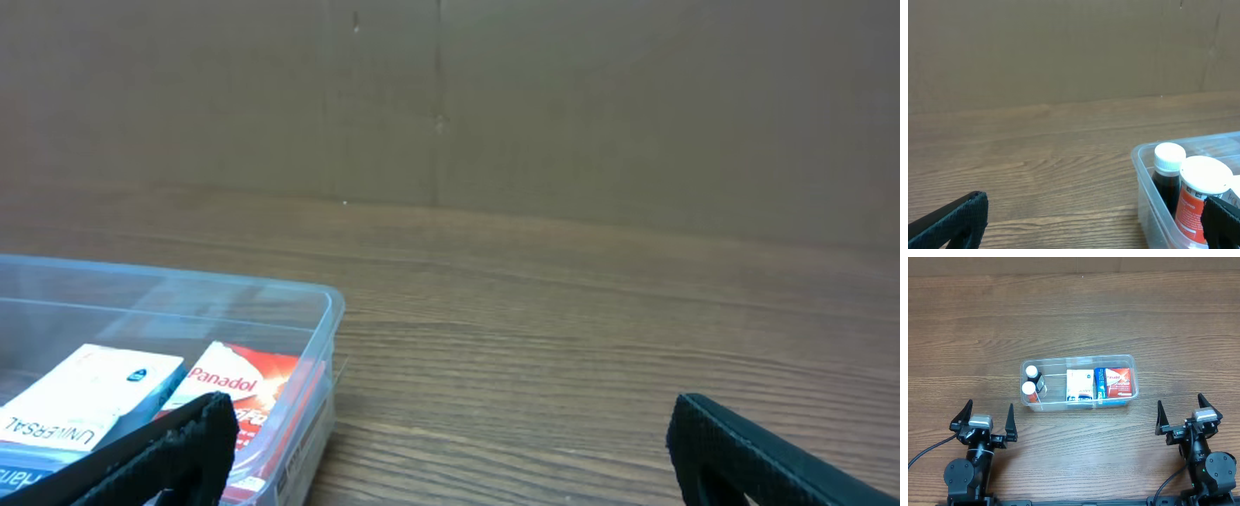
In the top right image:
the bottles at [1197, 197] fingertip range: 9 centimeters
